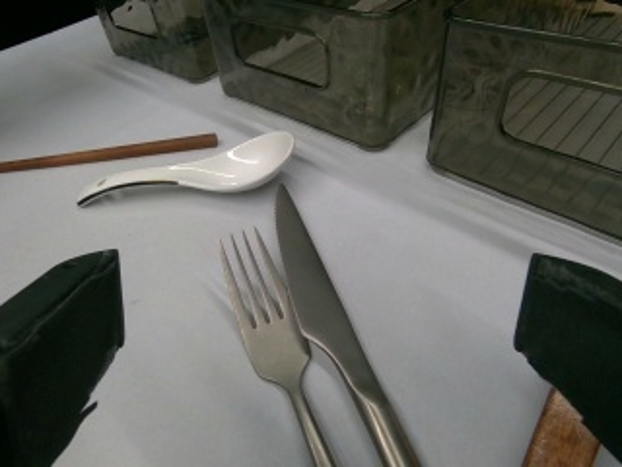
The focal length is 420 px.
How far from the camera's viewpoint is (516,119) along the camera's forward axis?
25.3 centimetres

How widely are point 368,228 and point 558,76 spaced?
9.5 cm

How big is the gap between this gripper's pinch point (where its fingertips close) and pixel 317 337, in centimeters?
6.0

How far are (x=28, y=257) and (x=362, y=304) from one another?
17.8 centimetres

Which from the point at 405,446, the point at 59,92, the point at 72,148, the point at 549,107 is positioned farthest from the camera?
the point at 59,92

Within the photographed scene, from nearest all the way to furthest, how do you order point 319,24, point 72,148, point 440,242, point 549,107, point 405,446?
point 405,446, point 440,242, point 319,24, point 549,107, point 72,148

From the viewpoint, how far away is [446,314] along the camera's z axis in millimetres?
169

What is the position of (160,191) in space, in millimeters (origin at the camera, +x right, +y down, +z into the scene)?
(-89, -25, 243)

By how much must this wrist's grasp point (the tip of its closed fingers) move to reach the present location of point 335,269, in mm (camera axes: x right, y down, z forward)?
(11, 9, 77)

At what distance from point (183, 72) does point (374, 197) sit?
21.8cm

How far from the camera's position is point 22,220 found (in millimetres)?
237

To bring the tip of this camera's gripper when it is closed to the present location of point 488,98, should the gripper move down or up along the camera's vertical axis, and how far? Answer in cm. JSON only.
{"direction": "up", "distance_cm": 6.5}

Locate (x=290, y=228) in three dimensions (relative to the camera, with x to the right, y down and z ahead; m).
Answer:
(-0.010, -0.002, 0.206)

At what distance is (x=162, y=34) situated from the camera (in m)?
0.329

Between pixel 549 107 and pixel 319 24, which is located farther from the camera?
pixel 549 107

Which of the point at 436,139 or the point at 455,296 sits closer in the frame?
the point at 455,296

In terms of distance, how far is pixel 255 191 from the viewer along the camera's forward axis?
0.766 feet

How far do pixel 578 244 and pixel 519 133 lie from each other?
0.269 feet

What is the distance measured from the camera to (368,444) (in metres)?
0.137

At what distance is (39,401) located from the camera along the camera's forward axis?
57mm

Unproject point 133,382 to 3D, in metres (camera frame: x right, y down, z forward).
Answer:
(-0.069, 0.058, 0.159)

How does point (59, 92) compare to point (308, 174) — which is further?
point (59, 92)

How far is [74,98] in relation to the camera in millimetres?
352

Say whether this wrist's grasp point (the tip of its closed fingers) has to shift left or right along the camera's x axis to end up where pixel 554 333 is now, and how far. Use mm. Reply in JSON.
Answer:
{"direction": "right", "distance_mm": 44}

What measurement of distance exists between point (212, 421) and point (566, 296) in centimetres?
11.9

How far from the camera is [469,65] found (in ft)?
0.608

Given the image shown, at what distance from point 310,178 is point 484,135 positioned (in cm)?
9.0
